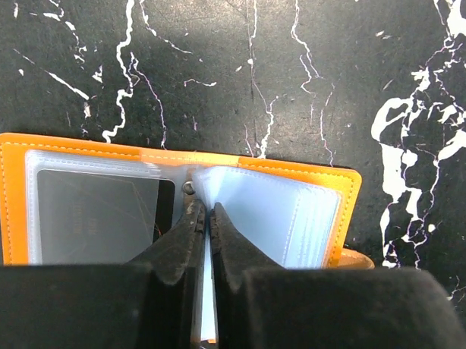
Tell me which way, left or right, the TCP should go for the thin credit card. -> left
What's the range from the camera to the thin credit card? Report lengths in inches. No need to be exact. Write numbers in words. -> six inches
